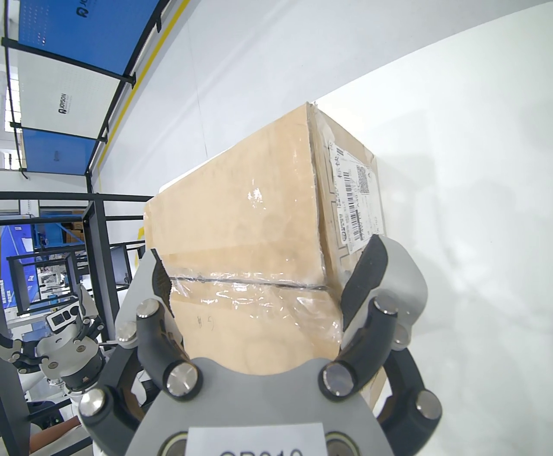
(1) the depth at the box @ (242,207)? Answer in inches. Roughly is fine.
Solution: Its depth is about 7 in.
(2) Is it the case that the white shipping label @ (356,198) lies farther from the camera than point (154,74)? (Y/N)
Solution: N
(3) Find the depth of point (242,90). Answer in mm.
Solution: Close to 1213 mm.
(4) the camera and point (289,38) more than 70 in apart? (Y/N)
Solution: N
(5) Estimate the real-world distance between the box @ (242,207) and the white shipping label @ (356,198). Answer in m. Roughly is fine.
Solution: Just about 0.10 m.
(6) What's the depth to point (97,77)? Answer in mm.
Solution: The camera is 2023 mm from point (97,77).
